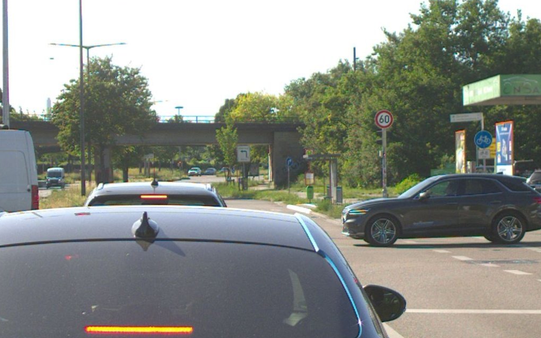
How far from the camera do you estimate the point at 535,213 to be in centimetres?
4172

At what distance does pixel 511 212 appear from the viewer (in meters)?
41.8

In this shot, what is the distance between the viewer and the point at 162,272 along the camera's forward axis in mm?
5045

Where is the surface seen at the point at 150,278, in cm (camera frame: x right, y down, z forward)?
(-33, 30, 497)

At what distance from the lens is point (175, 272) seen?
5056 millimetres

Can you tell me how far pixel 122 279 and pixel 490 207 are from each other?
37020 mm

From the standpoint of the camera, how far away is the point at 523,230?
41.8 meters

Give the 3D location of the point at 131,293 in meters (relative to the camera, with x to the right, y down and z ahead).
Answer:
(-0.36, 0.32, 4.68)

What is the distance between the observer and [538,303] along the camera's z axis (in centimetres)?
2253

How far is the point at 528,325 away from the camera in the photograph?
19426 millimetres

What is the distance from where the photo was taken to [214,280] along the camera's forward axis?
5247mm

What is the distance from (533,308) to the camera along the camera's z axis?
21.7 m

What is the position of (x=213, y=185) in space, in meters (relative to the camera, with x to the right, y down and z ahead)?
(-0.51, 0.15, 16.48)
